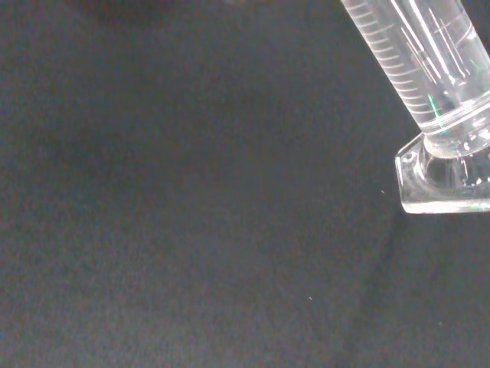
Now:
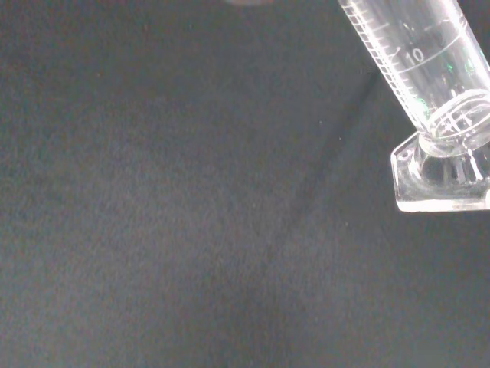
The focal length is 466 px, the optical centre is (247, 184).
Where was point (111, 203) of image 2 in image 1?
[141, 296]
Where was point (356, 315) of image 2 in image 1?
out of view
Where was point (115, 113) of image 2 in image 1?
[146, 194]
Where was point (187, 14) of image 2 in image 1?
[219, 90]
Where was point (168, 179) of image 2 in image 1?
[205, 266]
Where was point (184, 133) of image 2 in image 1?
[221, 212]
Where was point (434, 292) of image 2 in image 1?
out of view
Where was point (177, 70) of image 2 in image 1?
[210, 145]
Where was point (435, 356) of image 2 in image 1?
out of view
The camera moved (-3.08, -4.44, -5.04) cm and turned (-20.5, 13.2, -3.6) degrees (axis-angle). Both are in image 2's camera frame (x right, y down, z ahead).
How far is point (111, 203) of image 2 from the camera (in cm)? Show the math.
In image 1: (141, 296)
Lens distortion: small
With the camera's turn undone = (141, 296) rotated by (20.5, -13.2, 3.6) degrees = (20, 118)
Parallax in x = 20 - 111 = -91 px
Pixels from centre = 20 - 247 = -227 px
Depth = (focal length × move right - pixels from centre × move ahead) / parallax = (466 × (-3.08) - (-227) × (-5.04)) / (-91) = (-1435.28 - 1144.08) / (-91) = -2579.36 / (-91) = 28.3 cm
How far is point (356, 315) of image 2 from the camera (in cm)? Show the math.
In image 1: out of view, so can't triangulate
Depth by eye ≈ 35.6 cm
